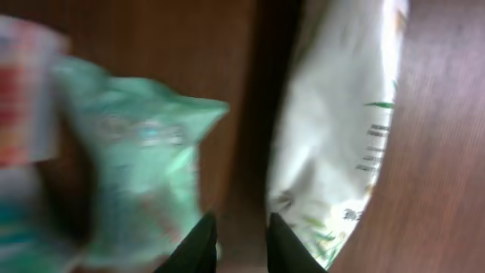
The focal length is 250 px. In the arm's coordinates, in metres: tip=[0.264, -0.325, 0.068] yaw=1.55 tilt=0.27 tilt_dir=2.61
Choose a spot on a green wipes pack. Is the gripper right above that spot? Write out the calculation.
Green wipes pack: at (142, 125)
Going straight down, the gripper lands at: (225, 166)
Error right in the picture ≈ -0.048 m
Error up in the picture ≈ 0.032 m
Picture right, in the arm's axes = (cos(yaw), sin(yaw)) = (cos(1.55), sin(1.55)) = (0.021, 1.000)
Picture up, in the arm's axes = (-sin(yaw), cos(yaw)) = (-1.000, 0.021)
Move = error right × picture right + error up × picture up = -0.048 × (0.021, 1.000) + 0.032 × (-1.000, 0.021) = (-0.033, -0.047) m
New position = tip + move = (0.264, -0.325) + (-0.033, -0.047) = (0.231, -0.372) m
Length of the move = √((-0.033)² + (-0.047)²) = 0.057 m
Lined up (within 0.02 m)? 0.057 ≥ 0.02, so no
